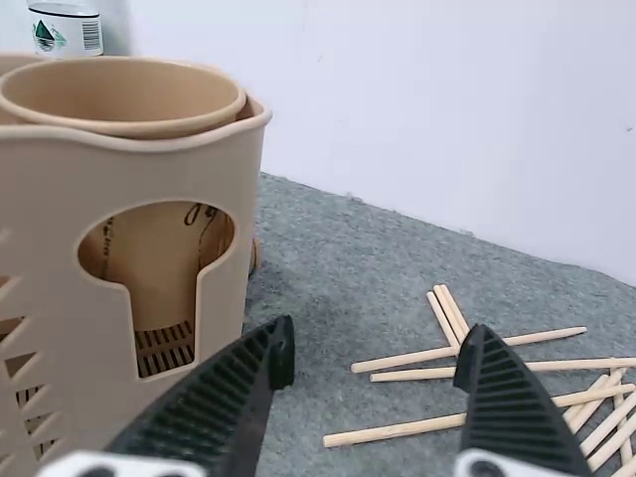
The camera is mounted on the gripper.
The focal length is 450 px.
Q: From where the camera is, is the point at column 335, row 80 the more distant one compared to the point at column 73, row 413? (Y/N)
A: Y
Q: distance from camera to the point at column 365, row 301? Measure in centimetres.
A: 33.5 centimeters
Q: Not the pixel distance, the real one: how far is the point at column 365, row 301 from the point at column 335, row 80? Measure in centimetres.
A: 22.4 centimeters
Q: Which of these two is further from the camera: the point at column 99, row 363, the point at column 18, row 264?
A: The point at column 99, row 363
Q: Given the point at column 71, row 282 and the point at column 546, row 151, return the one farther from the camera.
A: The point at column 546, row 151
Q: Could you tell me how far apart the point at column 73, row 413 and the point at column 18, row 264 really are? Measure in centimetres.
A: 7.0 centimeters
